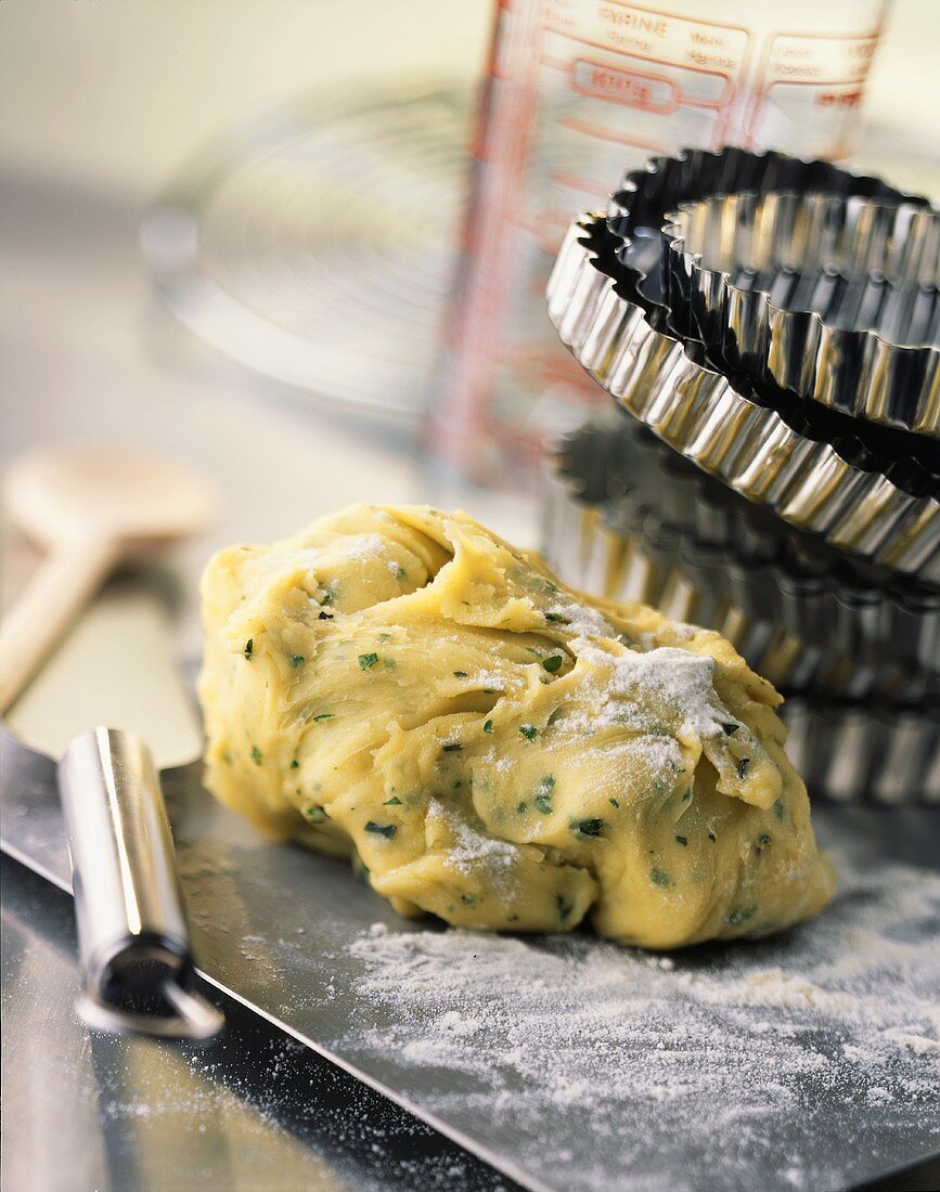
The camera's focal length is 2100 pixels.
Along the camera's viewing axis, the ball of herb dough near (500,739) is 49cm out.
